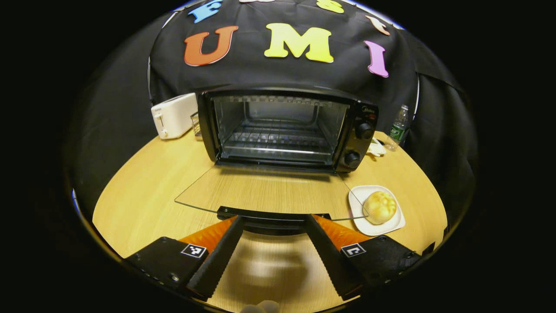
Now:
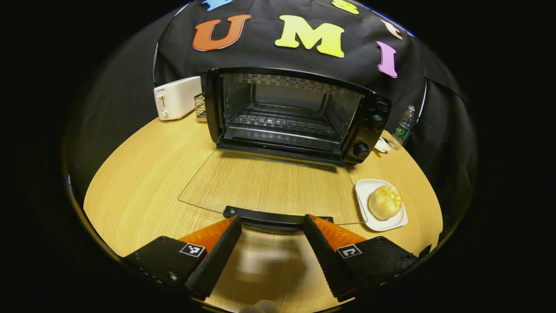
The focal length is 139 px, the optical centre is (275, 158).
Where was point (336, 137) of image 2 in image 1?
[328, 148]
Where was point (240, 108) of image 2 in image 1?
[235, 125]
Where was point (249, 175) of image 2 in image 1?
[247, 190]
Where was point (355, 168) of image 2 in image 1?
[349, 176]
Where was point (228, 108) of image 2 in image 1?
[222, 129]
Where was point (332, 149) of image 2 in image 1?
[324, 160]
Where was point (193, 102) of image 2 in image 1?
[190, 121]
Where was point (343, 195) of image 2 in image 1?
[337, 204]
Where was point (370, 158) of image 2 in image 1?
[365, 164]
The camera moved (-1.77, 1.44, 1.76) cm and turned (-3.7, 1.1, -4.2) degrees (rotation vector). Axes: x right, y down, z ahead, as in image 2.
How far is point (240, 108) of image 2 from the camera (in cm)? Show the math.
In image 1: (235, 125)
Lens distortion: too large to triangulate
Depth by eye ≈ 31.6 cm
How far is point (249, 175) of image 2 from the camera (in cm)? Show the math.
In image 1: (247, 190)
Lens distortion: small
Corrected for the turn = (247, 190) rotated by (3.7, -1.1, 4.2) degrees = (243, 179)
Parallax in x = 243 - 249 = -6 px, too small to triangulate
Depth by eye ≈ 24.0 cm
